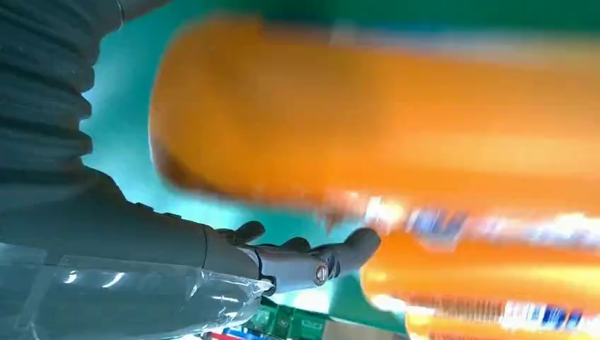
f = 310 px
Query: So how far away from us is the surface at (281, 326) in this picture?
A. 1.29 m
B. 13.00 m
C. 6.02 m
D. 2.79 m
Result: D
